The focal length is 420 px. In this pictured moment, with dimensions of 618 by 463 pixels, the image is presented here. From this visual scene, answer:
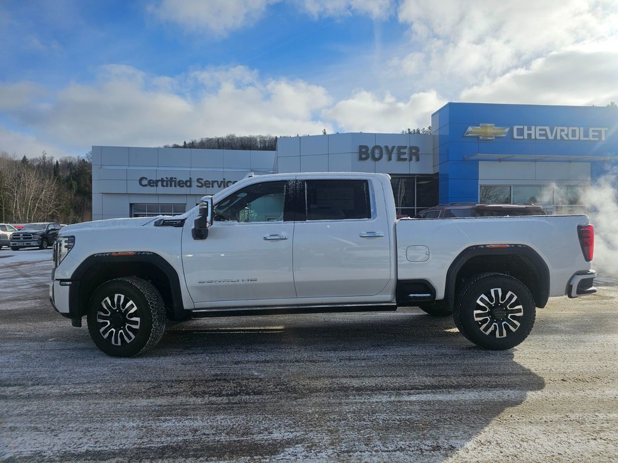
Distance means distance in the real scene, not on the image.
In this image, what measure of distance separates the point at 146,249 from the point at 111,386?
147 cm

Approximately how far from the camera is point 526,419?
329 cm

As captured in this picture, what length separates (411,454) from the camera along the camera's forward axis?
9.20ft

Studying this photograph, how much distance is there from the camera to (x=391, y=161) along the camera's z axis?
2395cm

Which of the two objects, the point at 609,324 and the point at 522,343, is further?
the point at 609,324

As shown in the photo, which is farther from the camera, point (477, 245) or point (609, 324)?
point (609, 324)

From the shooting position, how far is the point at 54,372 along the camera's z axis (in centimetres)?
438

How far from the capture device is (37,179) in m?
63.0

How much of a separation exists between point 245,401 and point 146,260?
79.6 inches

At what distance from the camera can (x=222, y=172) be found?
32.2m

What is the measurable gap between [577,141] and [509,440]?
24391 millimetres

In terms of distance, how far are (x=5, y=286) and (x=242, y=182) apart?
9.34m

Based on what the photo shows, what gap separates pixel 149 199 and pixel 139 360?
29.2 metres

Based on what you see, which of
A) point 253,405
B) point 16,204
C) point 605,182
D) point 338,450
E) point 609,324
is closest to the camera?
point 338,450

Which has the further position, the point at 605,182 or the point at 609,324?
the point at 605,182

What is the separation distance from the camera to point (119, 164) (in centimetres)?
3119

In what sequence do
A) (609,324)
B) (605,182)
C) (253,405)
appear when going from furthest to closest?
(605,182), (609,324), (253,405)

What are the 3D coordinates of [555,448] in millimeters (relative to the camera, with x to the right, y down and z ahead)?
(1700, 1496, 2875)

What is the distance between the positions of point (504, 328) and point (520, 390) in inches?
44.3

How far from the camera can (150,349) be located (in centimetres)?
514

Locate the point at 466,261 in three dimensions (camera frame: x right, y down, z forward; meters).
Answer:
(1.83, 0.35, 4.86)

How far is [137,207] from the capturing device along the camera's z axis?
31.9m

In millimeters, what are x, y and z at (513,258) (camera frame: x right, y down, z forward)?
(2498, 327, 5082)
